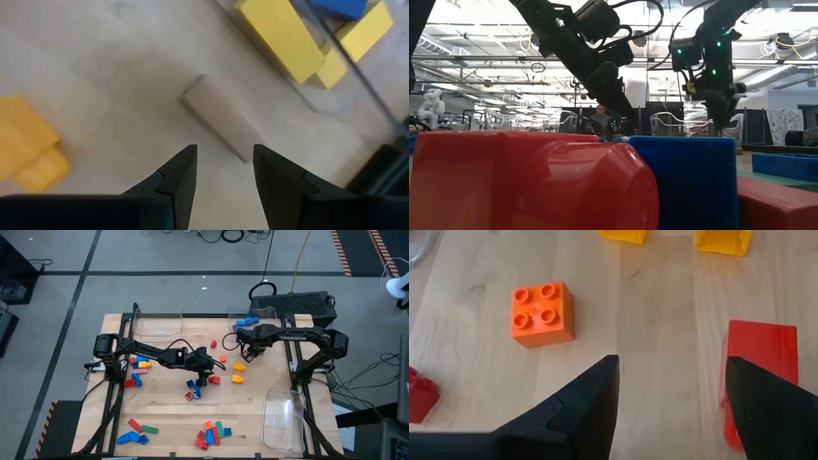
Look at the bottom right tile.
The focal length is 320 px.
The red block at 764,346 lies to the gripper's right.
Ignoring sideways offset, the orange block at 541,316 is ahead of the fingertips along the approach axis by 2.8 in.
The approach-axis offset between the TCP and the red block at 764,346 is 1.4 in.
